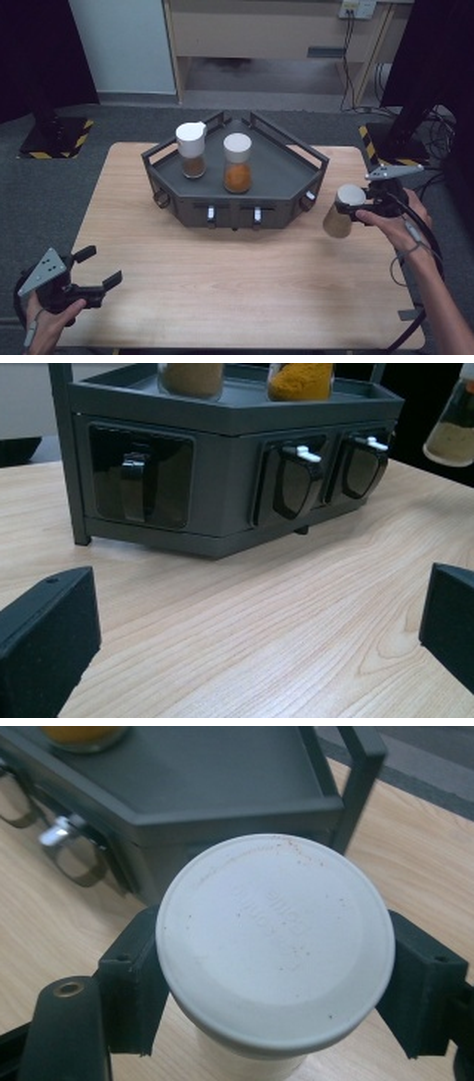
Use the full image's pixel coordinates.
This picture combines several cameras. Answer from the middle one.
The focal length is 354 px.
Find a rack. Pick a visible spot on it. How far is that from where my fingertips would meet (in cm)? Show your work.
Where the fingertips would meet: pixel (253, 581), depth ~ 11.4 cm
Rack: pixel (218, 453), depth ~ 31.2 cm
Forward = object depth - fingertip depth = 31.2 - 11.4 = 19.8 cm
Right of the fingertips ~ -1.3 cm
Down from the fingertips ~ -10.1 cm
Straight-line distance = sqrt(forward**2 + right**2 + down**2) = sqrt(19.8**2 + (-1.3)**2 + (-10.1)**2) = 22.3 cm
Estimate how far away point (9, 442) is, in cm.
178.8
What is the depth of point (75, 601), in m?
0.081
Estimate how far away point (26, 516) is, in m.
0.422
